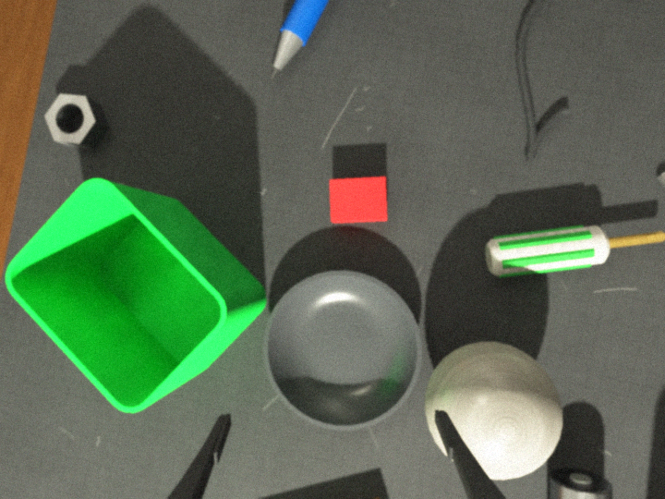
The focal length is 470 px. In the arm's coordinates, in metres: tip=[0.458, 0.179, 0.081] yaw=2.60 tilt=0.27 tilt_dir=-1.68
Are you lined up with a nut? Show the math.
Nut: pixel (66, 115)
Where the gripper would land: (359, 333)
Offset right in the picture ~ -0.201 m
Offset up in the picture ~ 0.152 m
Picture right, in the arm's axes = (cos(yaw), sin(yaw)) = (cos(2.60), sin(2.60)) = (-0.857, 0.516)
Picture up, in the arm's axes = (-sin(yaw), cos(yaw)) = (-0.516, -0.857)
Move = offset right * picture right + offset up * picture up = -0.201 * (-0.857, 0.516) + 0.152 * (-0.516, -0.857) = (0.094, -0.234) m
Goal = tip + move = (0.458, 0.179) + (0.094, -0.234) = (0.552, -0.055) m
Distance to move = sqrt(0.094**2 + (-0.234)**2) = 0.252 m
Lined up (within 0.02 m)? 0.252 >= 0.02, so no
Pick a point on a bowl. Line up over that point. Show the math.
Bowl: pixel (342, 350)
Where the gripper would land: (359, 333)
Offset right in the picture ~ -0.011 m
Offset up in the picture ~ -0.011 m
Picture right, in the arm's axes = (cos(yaw), sin(yaw)) = (cos(2.60), sin(2.60)) = (-0.857, 0.516)
Picture up, in the arm's axes = (-sin(yaw), cos(yaw)) = (-0.516, -0.857)
Move = offset right * picture right + offset up * picture up = -0.011 * (-0.857, 0.516) + (-0.011) * (-0.516, -0.857) = (0.015, 0.004) m
Goal = tip + move = (0.458, 0.179) + (0.015, 0.004) = (0.473, 0.183) m
Distance to move = sqrt(0.015**2 + 0.004**2) = 0.016 m
Lined up to begin with (within 0.02 m)? 0.016 < 0.02, so yes
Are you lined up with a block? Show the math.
Block: pixel (357, 200)
Where the gripper would land: (359, 333)
Offset right in the picture ~ 0.002 m
Offset up in the picture ~ 0.086 m
Picture right, in the arm's axes = (cos(yaw), sin(yaw)) = (cos(2.60), sin(2.60)) = (-0.857, 0.516)
Picture up, in the arm's axes = (-sin(yaw), cos(yaw)) = (-0.516, -0.857)
Move = offset right * picture right + offset up * picture up = 0.002 * (-0.857, 0.516) + 0.086 * (-0.516, -0.857) = (-0.046, -0.073) m
Goal = tip + move = (0.458, 0.179) + (-0.046, -0.073) = (0.412, 0.106) m
Distance to move = sqrt((-0.046)**2 + (-0.073)**2) = 0.086 m
Lined up (within 0.02 m)? 0.086 >= 0.02, so no
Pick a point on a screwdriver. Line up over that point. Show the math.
Screwdriver: pixel (556, 249)
Where the gripper would land: (359, 333)
Offset right in the picture ~ 0.117 m
Offset up in the picture ~ 0.053 m
Picture right, in the arm's axes = (cos(yaw), sin(yaw)) = (cos(2.60), sin(2.60)) = (-0.857, 0.516)
Picture up, in the arm's axes = (-sin(yaw), cos(yaw)) = (-0.516, -0.857)
Move = offset right * picture right + offset up * picture up = 0.117 * (-0.857, 0.516) + 0.053 * (-0.516, -0.857) = (-0.128, 0.015) m
Goal = tip + move = (0.458, 0.179) + (-0.128, 0.015) = (0.330, 0.194) m
Distance to move = sqrt((-0.128)**2 + 0.015**2) = 0.129 m
Lined up to begin with (within 0.02 m)? 0.129 >= 0.02, so no
